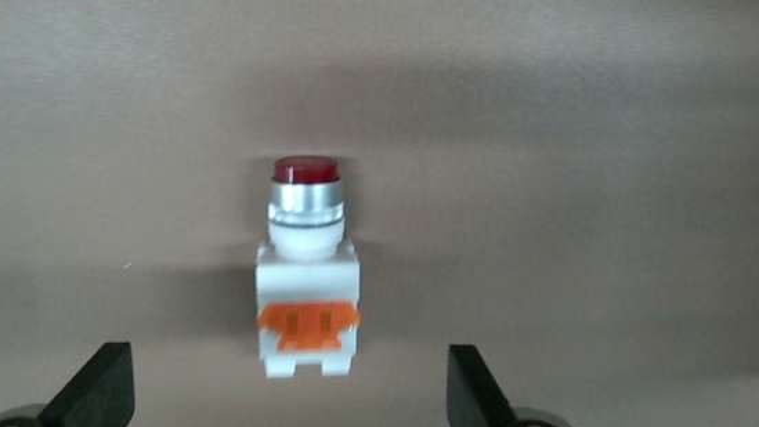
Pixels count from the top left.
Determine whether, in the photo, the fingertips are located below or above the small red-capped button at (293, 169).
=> below
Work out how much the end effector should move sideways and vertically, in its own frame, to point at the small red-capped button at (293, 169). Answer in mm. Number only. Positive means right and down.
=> -1, -60
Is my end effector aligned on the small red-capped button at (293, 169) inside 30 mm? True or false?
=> false
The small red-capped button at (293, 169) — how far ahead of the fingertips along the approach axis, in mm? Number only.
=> 36
